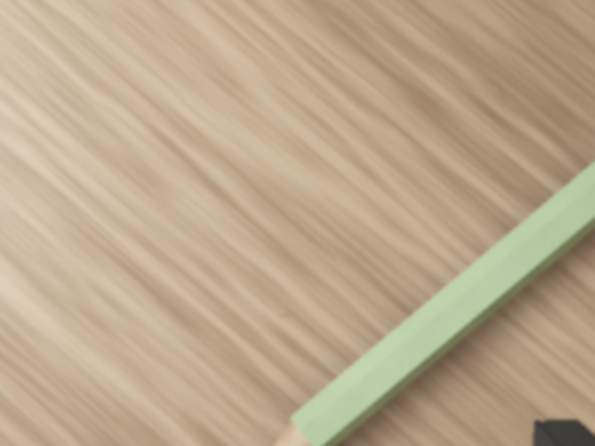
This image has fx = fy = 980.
Does the gap between the lens and the pencil at column 515, row 261 exceed 8cm?

Yes.

what is distance of the spot at pixel column 272, row 160 to the camera

20.8cm.

How far from the pencil at column 515, row 261 is the spot at pixel column 382, row 257?

2.7cm.

Distance from the spot at pixel column 272, row 160 to the spot at pixel column 227, row 407?

5.3cm.

How far is the spot at pixel column 110, row 104 from me, looking through this camera?

20.6cm.

What depth would a depth sensor at the camera report for the spot at pixel column 456, row 324?

19.9cm.

